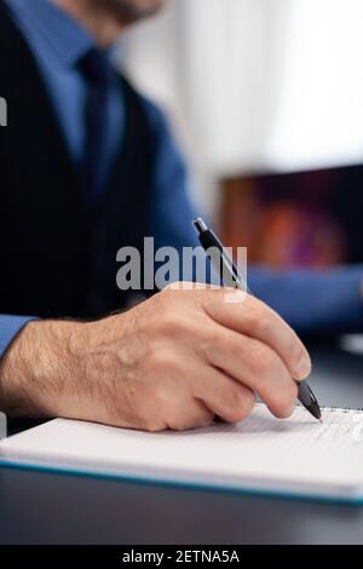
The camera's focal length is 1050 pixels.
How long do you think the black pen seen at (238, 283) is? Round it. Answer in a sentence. The estimate for the length of the black pen seen at (238, 283) is 15 centimeters.
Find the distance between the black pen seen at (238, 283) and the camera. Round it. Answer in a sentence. Looking through the camera, the black pen seen at (238, 283) is about 67 centimeters away.
